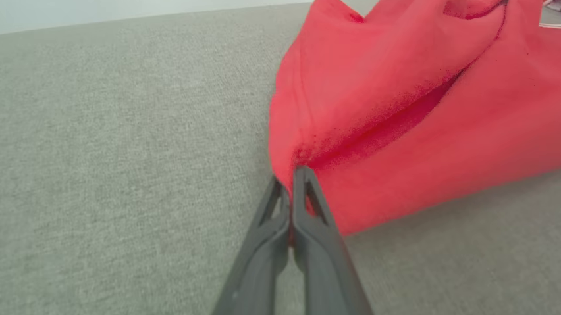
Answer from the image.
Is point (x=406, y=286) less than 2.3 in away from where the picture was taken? no
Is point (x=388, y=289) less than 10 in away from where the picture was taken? yes
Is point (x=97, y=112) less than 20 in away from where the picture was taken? yes
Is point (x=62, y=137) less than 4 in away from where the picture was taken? no
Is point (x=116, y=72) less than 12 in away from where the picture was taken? yes
